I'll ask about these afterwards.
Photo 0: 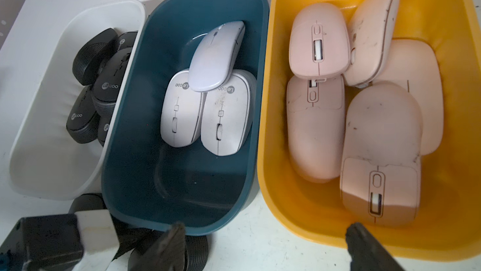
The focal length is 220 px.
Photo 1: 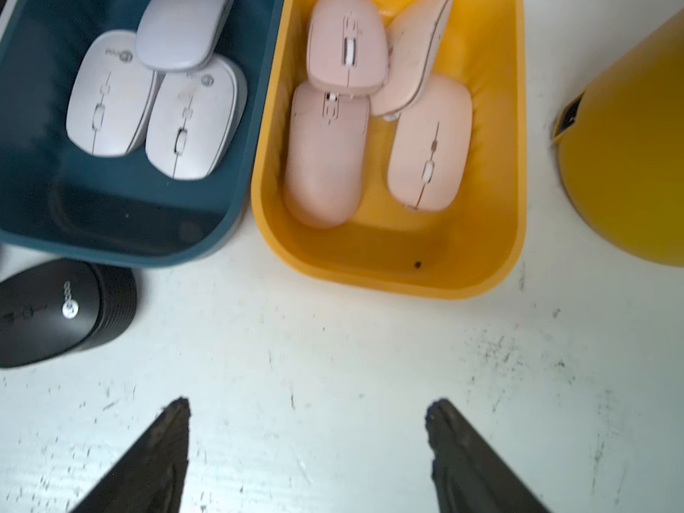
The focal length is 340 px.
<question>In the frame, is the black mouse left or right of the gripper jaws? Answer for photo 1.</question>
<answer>left</answer>
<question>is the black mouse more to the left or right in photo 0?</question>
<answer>left</answer>
